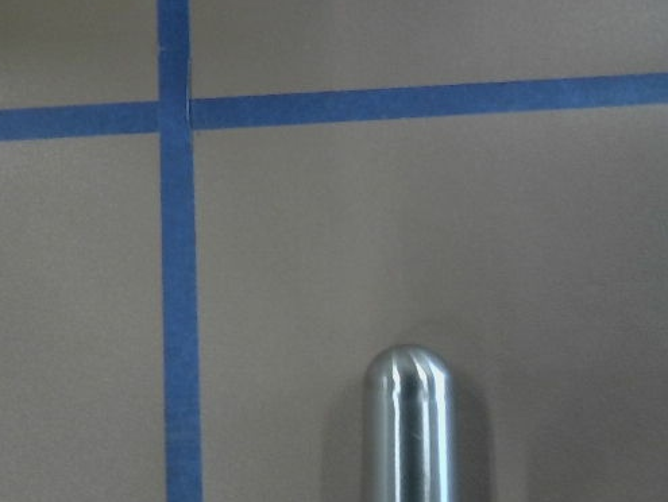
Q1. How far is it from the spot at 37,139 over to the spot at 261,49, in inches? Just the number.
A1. 2.8

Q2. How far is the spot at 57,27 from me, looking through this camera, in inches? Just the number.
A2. 7.7

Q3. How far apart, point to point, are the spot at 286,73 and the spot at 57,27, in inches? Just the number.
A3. 2.8

